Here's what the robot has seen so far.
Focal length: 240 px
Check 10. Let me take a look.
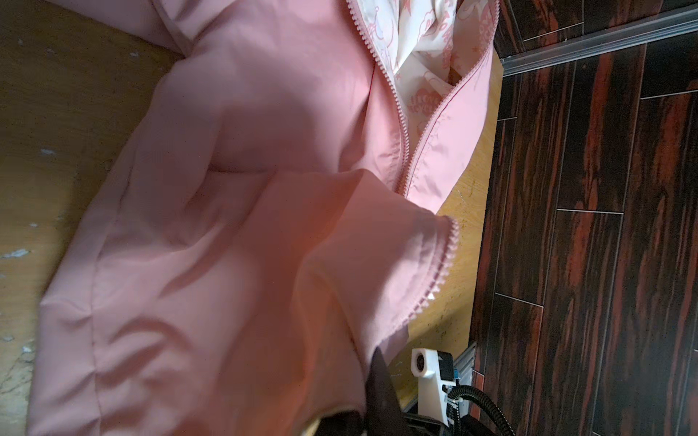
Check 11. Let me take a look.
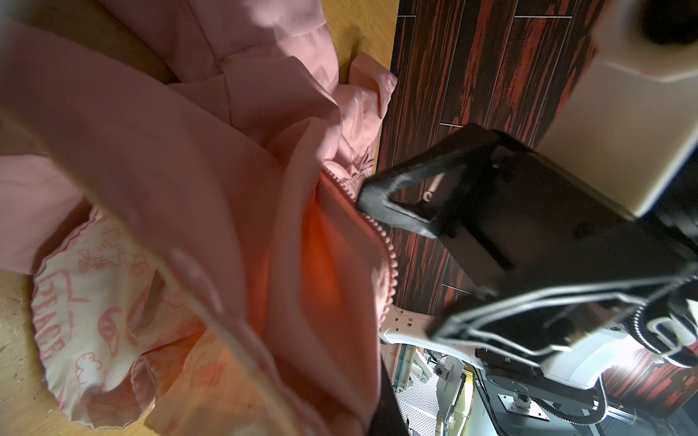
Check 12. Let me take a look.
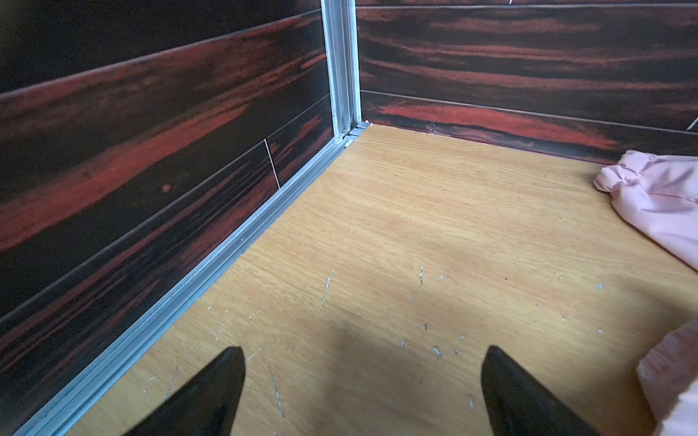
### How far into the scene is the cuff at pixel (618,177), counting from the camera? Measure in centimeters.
27.2 centimeters

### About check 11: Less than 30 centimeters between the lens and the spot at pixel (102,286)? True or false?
true

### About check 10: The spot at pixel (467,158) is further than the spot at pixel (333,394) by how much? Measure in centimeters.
24.9 centimeters

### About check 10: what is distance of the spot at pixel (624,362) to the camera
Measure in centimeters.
50.8 centimeters

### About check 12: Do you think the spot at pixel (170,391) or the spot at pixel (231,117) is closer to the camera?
the spot at pixel (170,391)

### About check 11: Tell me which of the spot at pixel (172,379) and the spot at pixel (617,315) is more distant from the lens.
the spot at pixel (172,379)

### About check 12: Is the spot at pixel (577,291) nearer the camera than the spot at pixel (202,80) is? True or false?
true

